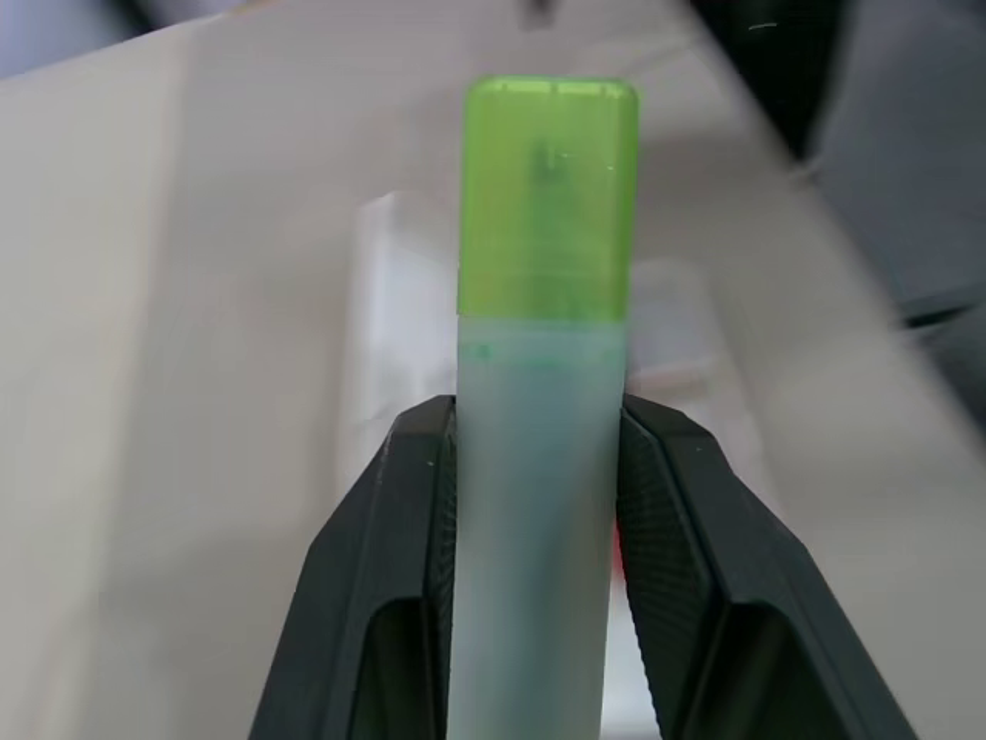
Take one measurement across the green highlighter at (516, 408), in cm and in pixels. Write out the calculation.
True size ~ 2.4 cm
Opposite edges: (456, 406), (619, 413)
Size in the image = sqrt((619 - 456)**2 + (413 - 406)**2) = 163 px
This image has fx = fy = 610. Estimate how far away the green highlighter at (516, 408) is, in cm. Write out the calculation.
Distance from the camera = focal length * true size / size in the image = 610 * 2.4 / 163 = 9.0 cm
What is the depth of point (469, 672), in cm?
9.3
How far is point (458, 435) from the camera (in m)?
0.09
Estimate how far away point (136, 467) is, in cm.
34.3
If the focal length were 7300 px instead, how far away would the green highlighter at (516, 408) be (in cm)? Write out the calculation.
Distance from the camera = focal length * true size / size in the image = 7300 * 2.4 / 163 = 107.5 cm
